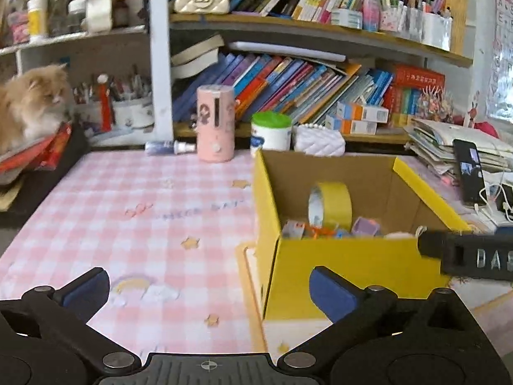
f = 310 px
- If a depth image from this camera shows near things brighter, would the pink cylinder @ (215, 129) appear brighter than the yellow tape roll?
= no
- When shrinking the frame from the left edge only, which survives the crop longest, the white quilted purse or the pink cylinder @ (215, 129)?
= the white quilted purse
- Would it be correct to say the yellow tape roll sits farther from the lens than the pink cylinder @ (215, 129)?
= no
- A guess about which side of the pink cylinder @ (215, 129) the yellow tape roll is on turned out incorrect. Which side was guessed, left or right?
= left
- Cropping away the upper part of the picture bit by bit, which of the yellow tape roll or the white quilted purse is the last to remain?
= the yellow tape roll
